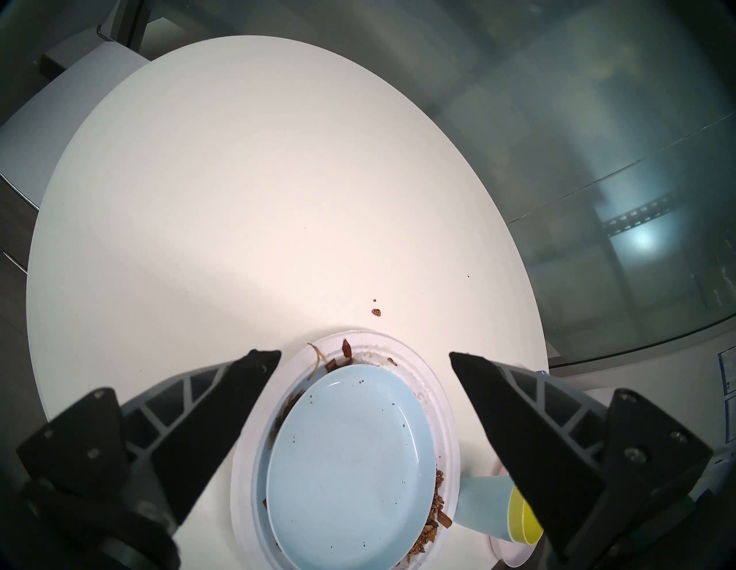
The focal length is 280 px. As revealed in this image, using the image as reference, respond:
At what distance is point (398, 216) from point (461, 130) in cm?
55.2

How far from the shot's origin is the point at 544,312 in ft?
4.31

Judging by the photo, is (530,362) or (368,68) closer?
(530,362)

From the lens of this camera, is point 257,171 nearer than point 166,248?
No

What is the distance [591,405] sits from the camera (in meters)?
0.06

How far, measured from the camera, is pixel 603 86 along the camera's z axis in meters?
0.54

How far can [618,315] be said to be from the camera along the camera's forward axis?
116.6 cm

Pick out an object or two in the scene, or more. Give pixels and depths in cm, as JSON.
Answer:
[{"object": "white plate", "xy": [247, 477], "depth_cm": 16.7}]

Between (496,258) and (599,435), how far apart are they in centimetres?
62.4

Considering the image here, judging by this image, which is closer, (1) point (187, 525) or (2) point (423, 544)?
(1) point (187, 525)

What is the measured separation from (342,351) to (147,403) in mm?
198

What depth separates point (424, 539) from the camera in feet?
0.80

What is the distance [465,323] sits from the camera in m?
0.45

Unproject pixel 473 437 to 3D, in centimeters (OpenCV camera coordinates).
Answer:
(14.8, 21.4, 36.6)

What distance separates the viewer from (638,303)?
3.509 ft

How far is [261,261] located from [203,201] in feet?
0.24

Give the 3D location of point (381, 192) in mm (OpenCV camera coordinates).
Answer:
(22, -135, 410)

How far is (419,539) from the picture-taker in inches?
9.46
